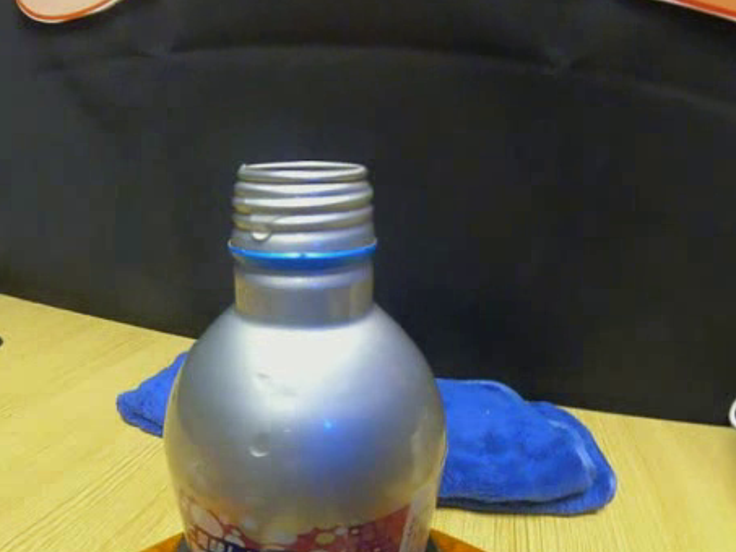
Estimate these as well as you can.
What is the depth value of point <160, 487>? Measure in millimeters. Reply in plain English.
The distance from the camera to point <160, 487> is 224 mm.
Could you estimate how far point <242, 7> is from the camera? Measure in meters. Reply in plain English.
Relative to the camera, point <242, 7> sits at a depth of 0.297 m.
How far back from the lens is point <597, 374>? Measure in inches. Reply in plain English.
The depth of point <597, 374> is 13.0 in.
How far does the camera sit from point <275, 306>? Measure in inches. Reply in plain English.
Point <275, 306> sits 3.5 in from the camera.
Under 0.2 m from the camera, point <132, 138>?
no
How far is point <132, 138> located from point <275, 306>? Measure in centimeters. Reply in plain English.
Between point <132, 138> and point <275, 306>, the distance is 34.3 cm.
